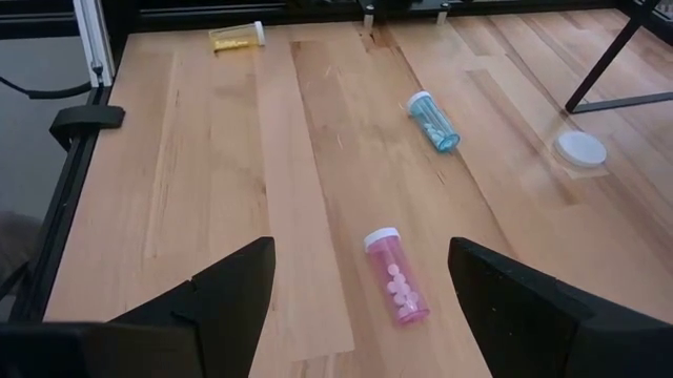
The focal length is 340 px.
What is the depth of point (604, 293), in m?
0.25
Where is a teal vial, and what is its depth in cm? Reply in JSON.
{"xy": [433, 121], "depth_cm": 33.2}
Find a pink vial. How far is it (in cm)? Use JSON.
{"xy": [396, 275], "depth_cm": 24.1}
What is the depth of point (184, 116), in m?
0.34
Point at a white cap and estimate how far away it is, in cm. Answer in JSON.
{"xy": [580, 148], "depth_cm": 33.0}
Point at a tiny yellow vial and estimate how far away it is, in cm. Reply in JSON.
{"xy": [237, 37], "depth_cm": 42.0}
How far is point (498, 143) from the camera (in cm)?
33.8
